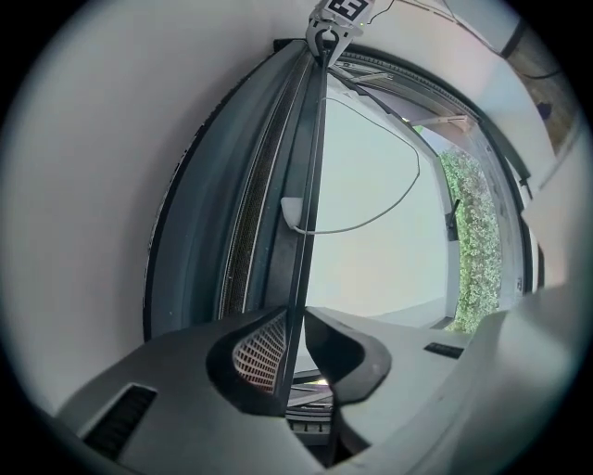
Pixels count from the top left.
<question>Could you tell me how far apart point (414, 152) and point (346, 202) really are? Report lengths in centimeters. Leave out the unit.</question>
<answer>53.8</answer>
<question>Who's farther from the camera here, point (414, 152) or point (386, 281)?</question>
<answer>point (414, 152)</answer>
<question>Ranking point (402, 126) and point (369, 272) by distance from the camera, which comes out farther?</question>
<answer>point (402, 126)</answer>
<question>Find the distance between point (385, 322) and the camera. Report lengths in centimeters. Leave out the unit.</question>
<answer>23.1</answer>
<question>Any idea how far point (369, 272) is from point (402, 263)? Report lengths in centimeters. Leave out the unit.</question>
<answer>10.8</answer>
<question>If you stretched a string from point (386, 281) straight to point (385, 322), how long would it be? Report lengths in centimeters. Leave out the unit.</question>
<answer>8.6</answer>
<question>the depth at point (402, 263)? Report lengths in centimeters. Leave out the unit.</question>
<answer>27.0</answer>
